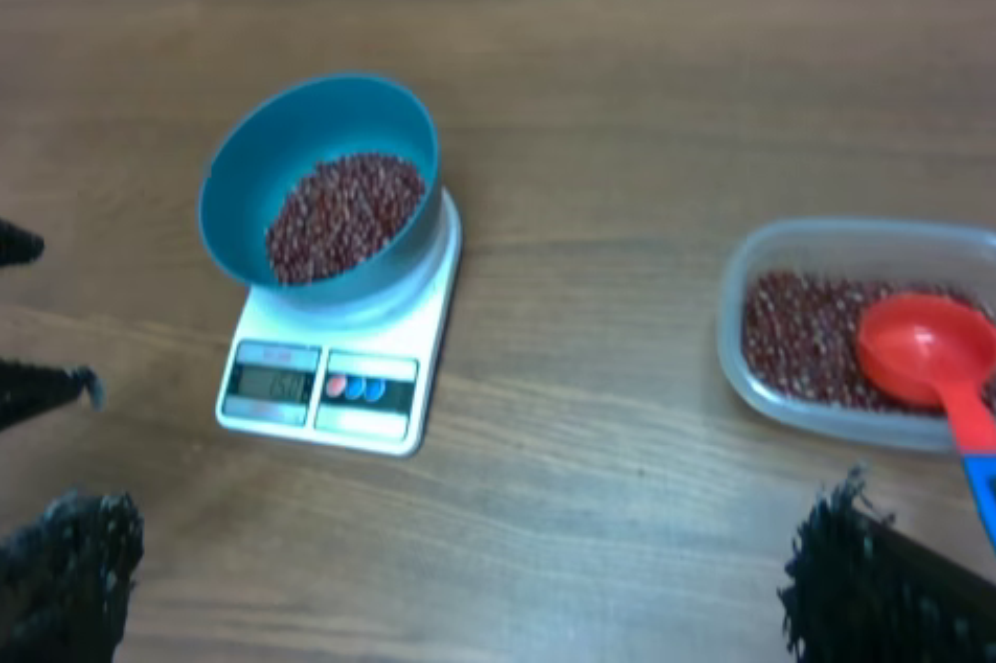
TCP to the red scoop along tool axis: 0.251 meters.
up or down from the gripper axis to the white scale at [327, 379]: Down.
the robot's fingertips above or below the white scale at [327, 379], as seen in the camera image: Below.
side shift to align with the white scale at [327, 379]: Left: 0.103 meters.
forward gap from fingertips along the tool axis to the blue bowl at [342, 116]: 0.433 meters.
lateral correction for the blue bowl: Left.
